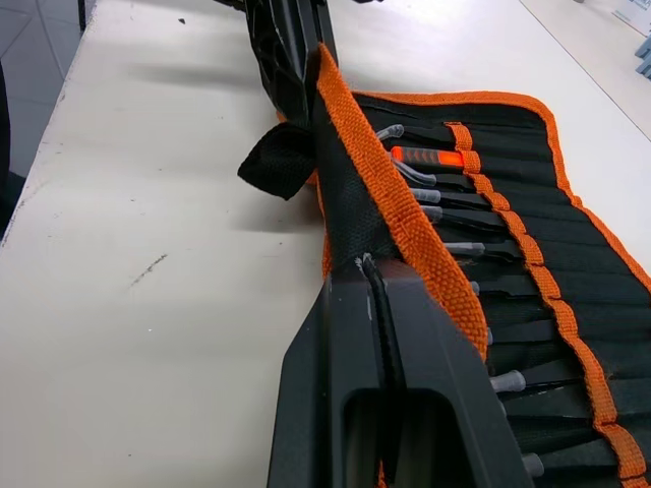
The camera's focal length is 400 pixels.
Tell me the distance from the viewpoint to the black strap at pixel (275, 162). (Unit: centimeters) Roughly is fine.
15

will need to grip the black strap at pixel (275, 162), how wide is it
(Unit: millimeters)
23

